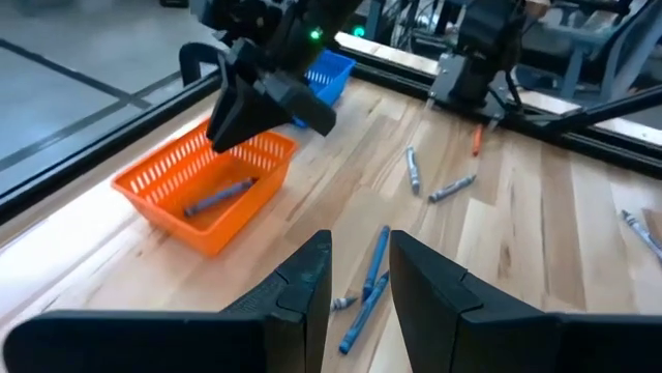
Assuming grippers parked at each side edge of the image and the closer one picks things up, will the left gripper pick up the grey crayon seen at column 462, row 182?
1) yes
2) no
2) no
Moving sideways, through which edge could the orange basket seen at column 184, row 172 leave the frame after the shorter trip: left or right?
1) left
2) right
1) left
